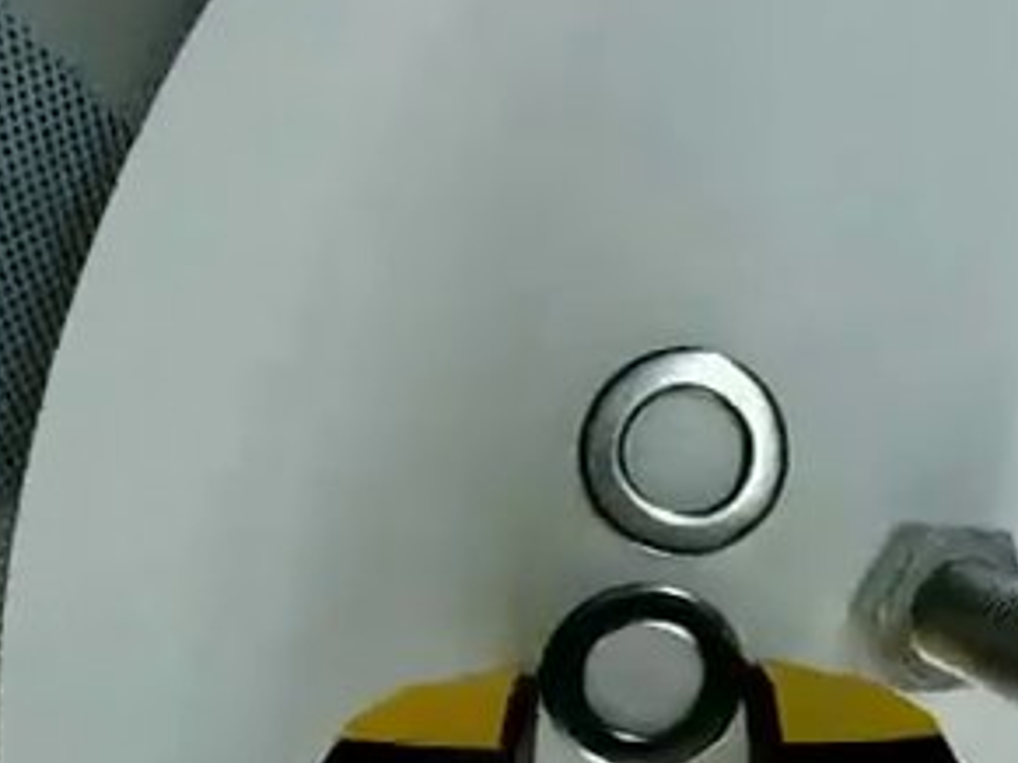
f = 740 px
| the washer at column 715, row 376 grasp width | 3.6cm |
